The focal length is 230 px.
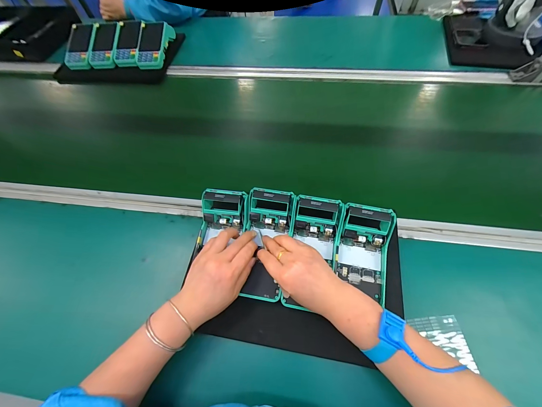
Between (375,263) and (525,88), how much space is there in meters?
0.640

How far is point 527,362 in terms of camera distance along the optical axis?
0.328 metres

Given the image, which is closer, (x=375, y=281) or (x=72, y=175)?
(x=375, y=281)

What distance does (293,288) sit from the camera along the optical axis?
0.995 feet

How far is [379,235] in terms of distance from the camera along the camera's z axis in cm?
36.7

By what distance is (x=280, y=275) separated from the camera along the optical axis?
11.98 inches

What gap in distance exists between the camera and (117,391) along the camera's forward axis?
27.7cm

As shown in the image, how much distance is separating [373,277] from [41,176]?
157.7 centimetres

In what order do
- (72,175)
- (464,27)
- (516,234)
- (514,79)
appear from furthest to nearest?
(72,175) > (464,27) > (514,79) > (516,234)

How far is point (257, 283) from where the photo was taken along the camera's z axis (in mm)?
360

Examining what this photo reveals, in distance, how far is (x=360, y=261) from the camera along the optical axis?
374 millimetres

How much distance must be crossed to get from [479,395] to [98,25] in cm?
114.9

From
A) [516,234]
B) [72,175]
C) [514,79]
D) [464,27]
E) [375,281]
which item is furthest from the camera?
[72,175]

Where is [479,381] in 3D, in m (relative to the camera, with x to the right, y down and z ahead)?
(0.222, 0.189, 0.246)

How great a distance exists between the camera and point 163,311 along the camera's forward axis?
307 mm

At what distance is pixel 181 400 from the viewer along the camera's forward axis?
325mm

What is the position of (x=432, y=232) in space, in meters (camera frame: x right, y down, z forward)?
(0.286, 0.052, 0.410)

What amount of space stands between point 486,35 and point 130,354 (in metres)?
1.051

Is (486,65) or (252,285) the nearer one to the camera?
(252,285)

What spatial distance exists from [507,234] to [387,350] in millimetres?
324

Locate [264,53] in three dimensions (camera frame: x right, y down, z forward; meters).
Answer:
(-0.029, -0.658, 1.025)

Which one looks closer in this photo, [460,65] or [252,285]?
[252,285]

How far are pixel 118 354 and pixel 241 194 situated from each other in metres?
0.264
